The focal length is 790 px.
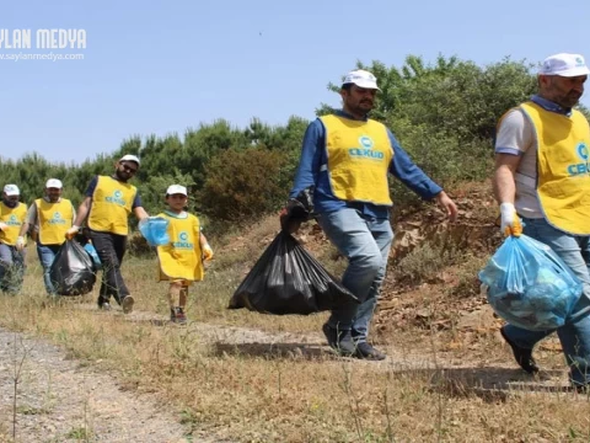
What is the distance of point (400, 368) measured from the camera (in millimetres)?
4635

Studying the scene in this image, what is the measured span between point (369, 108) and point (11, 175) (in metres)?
30.2

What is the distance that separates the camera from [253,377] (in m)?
4.10

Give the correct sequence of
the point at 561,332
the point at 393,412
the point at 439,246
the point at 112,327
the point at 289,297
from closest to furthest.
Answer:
the point at 393,412 < the point at 561,332 < the point at 289,297 < the point at 112,327 < the point at 439,246

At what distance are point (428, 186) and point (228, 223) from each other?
12.1 meters

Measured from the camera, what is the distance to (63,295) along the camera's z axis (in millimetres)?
8089

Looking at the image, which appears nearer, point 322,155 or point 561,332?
point 561,332

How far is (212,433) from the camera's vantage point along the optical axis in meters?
3.35

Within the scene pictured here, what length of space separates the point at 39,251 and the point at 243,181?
7.45m

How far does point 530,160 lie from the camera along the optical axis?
4112 millimetres

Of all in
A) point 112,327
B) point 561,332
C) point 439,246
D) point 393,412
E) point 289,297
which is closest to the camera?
point 393,412

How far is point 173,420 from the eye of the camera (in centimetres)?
357

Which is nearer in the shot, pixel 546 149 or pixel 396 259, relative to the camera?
pixel 546 149

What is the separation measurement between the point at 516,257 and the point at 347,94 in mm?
2018

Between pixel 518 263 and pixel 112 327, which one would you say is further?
pixel 112 327

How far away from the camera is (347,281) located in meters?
5.07

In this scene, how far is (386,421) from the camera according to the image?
330cm

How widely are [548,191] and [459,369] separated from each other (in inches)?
53.7

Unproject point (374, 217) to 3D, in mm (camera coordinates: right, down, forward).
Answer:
(524, -29, 5211)

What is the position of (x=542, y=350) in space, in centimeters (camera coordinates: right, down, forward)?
(165, 85, 522)

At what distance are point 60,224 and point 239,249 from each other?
193 inches

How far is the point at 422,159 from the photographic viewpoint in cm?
1019

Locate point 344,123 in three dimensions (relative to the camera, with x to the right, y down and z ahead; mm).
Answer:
(332, -652, 5261)
